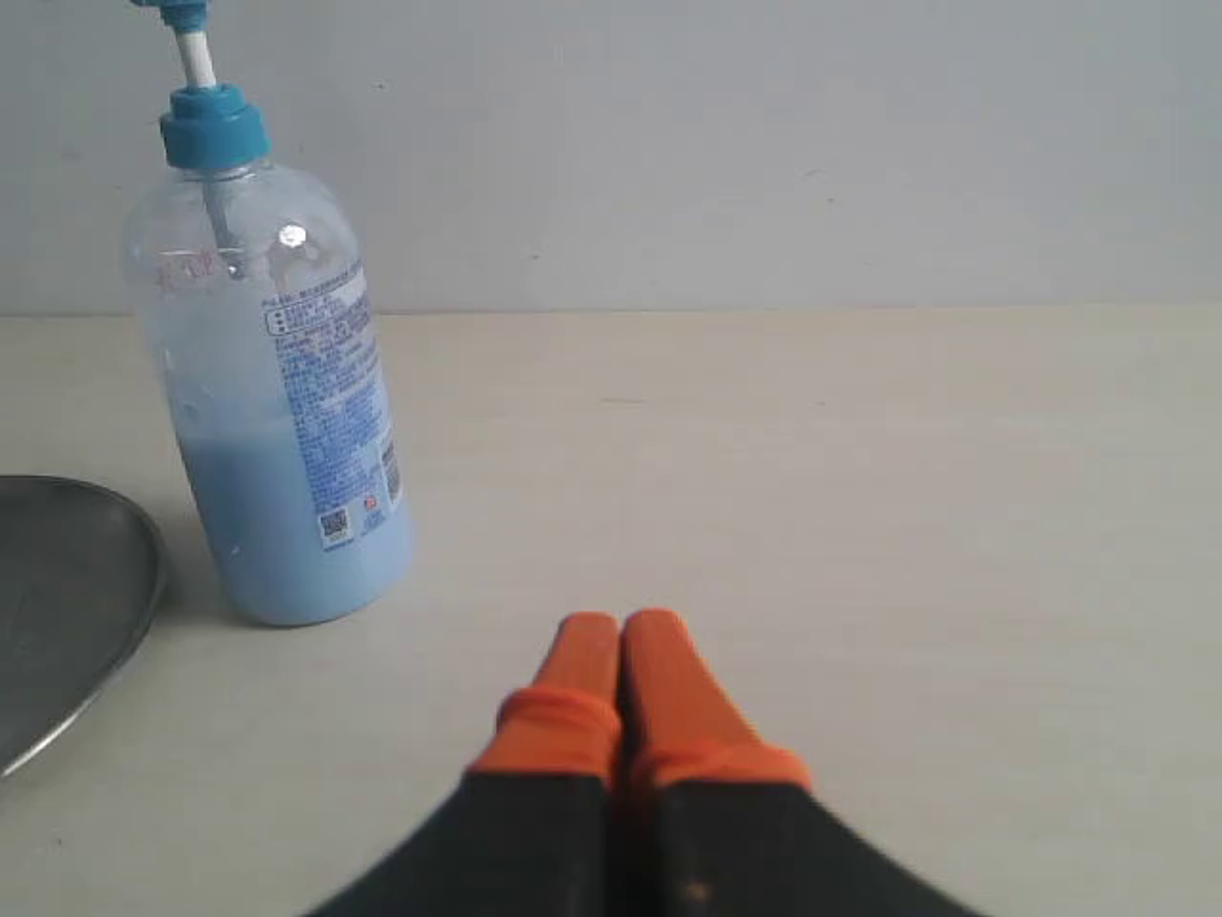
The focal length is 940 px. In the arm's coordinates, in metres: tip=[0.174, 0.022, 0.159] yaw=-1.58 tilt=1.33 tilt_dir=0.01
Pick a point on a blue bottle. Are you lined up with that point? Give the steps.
Blue bottle: at (287, 421)
Spot straight below the gripper: below the picture
Gap right in the picture ≈ -0.130 m
Gap up in the picture ≈ 0.226 m
Picture right, in the arm's axes = (cos(yaw), sin(yaw)) = (cos(-1.58), sin(-1.58)) = (-0.009, -1.000)
Picture up, in the arm's axes = (-sin(yaw), cos(yaw)) = (1.000, -0.009)
Move = gap right × picture right + gap up × picture up = -0.130 × (-0.009, -1.000) + 0.226 × (1.000, -0.009) = (0.227, 0.128) m
Target = tip + move = (0.174, 0.022) + (0.227, 0.128) = (0.401, 0.150) m
Length of the move = √(0.227² + 0.128²) = 0.261 m
Lined up (within 0.02 m)? 0.261 ≥ 0.02, so no
